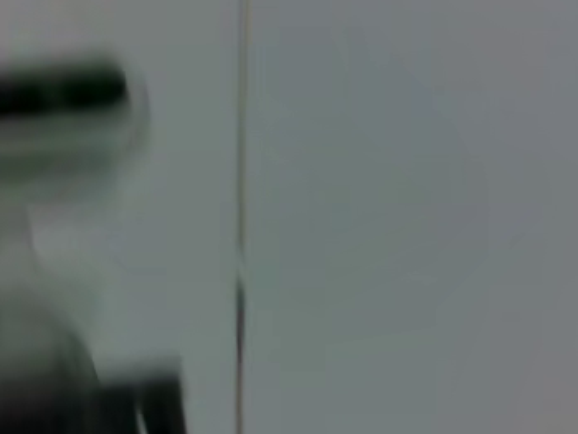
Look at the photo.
<question>What's the distance to the surface at 233,306 from the camera position?
a) 2156 millimetres b) 805 millimetres c) 1318 millimetres</question>
<answer>b) 805 millimetres</answer>
<question>What depth does the camera see the surface at 212,193 at?
a) 453 millimetres b) 784 millimetres c) 1357 millimetres d) 2348 millimetres</question>
<answer>b) 784 millimetres</answer>
<question>What distance separates the surface at 489,68 from the camera?
a) 1199 millimetres b) 339 millimetres c) 516 millimetres d) 786 millimetres</question>
<answer>d) 786 millimetres</answer>
<question>What distance is the surface at 218,106 from the camera at?
a) 1438 millimetres b) 5015 millimetres c) 770 millimetres d) 2685 millimetres</question>
<answer>c) 770 millimetres</answer>
